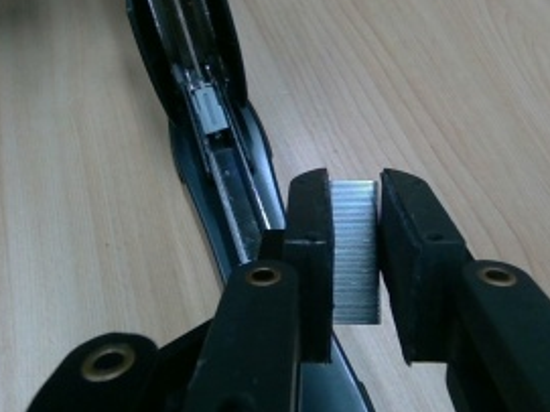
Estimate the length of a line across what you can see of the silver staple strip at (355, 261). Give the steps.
True size ≈ 3.2 cm
Edge pixels: (354, 181), (357, 323)
Size in the image = sqrt((357 - 354)^2 + (323 - 181)^2) = 142 px
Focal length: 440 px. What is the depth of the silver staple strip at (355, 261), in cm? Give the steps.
Distance from the camera = focal length * true size / size in the image = 440 * 3.2 / 142 = 9.9 cm
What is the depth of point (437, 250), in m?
0.073
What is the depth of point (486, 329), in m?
0.060
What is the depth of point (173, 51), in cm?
22.9
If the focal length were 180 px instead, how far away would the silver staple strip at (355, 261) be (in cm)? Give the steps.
Distance from the camera = focal length * true size / size in the image = 180 * 3.2 / 142 = 4.1 cm
